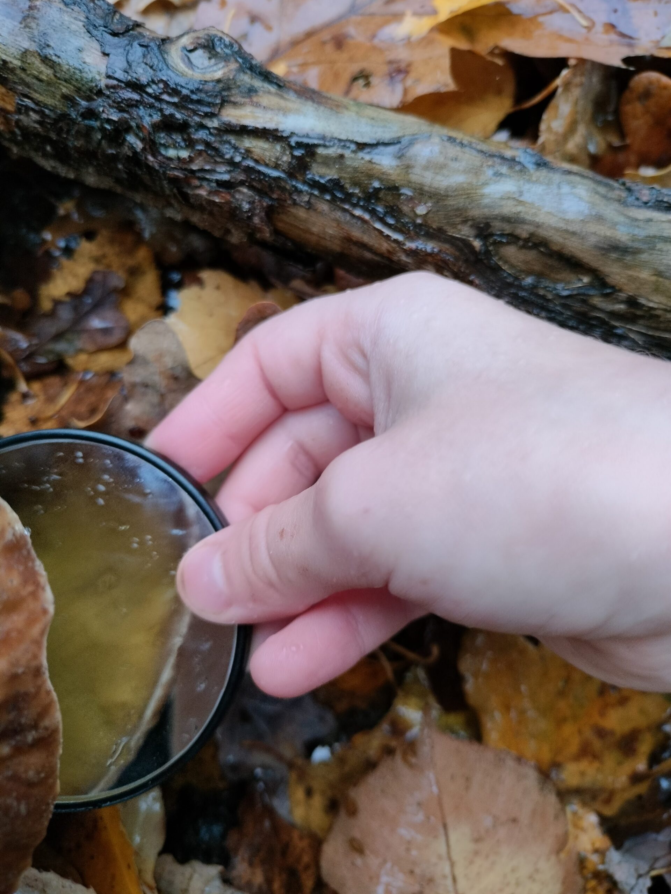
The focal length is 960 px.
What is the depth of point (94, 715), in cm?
30.3
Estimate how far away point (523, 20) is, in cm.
36.6
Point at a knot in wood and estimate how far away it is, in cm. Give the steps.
Pixel: (201, 55)
Edges: (163, 52), (235, 56)
Size in the image = sqrt((235 - 163)^2 + (56 - 52)^2) = 72 px
Real size: about 2.3 cm
Distance from the camera = focal length * real size / size in the image = 960 * 2.3 / 72 = 30.7 cm
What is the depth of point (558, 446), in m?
0.244
